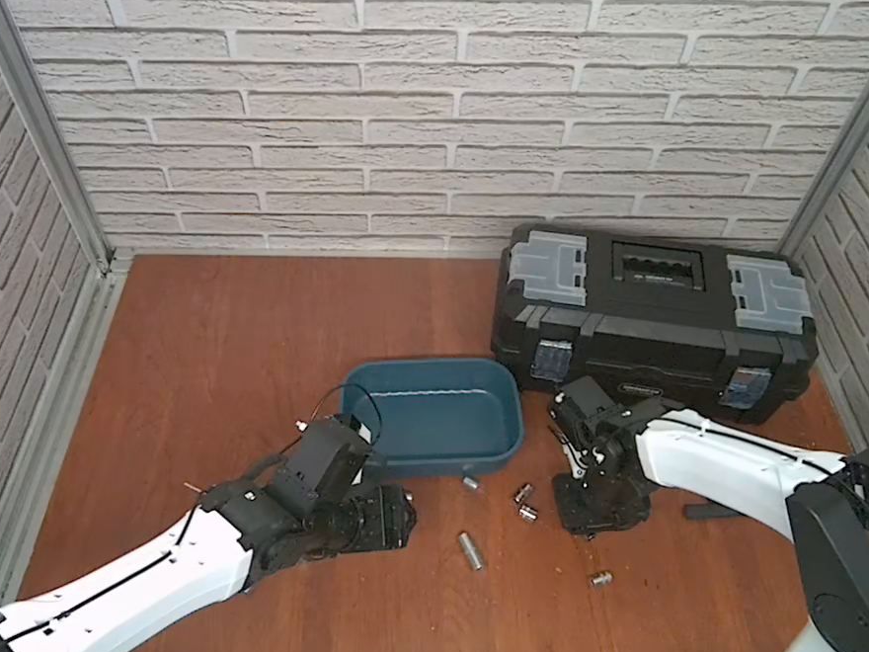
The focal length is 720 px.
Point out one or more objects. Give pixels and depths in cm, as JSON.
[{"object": "black grey toolbox", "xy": [708, 329], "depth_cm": 91.6}]
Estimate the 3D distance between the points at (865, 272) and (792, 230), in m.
0.166
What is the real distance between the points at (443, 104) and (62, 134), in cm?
57.4
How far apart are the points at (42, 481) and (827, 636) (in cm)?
93.2
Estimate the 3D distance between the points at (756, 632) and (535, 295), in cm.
48.1
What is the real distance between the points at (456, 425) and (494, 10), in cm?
56.5
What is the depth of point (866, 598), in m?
0.466
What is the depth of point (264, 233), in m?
1.242
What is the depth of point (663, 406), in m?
0.698
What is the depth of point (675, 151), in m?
1.114
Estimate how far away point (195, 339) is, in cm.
111.9
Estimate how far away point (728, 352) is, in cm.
90.2
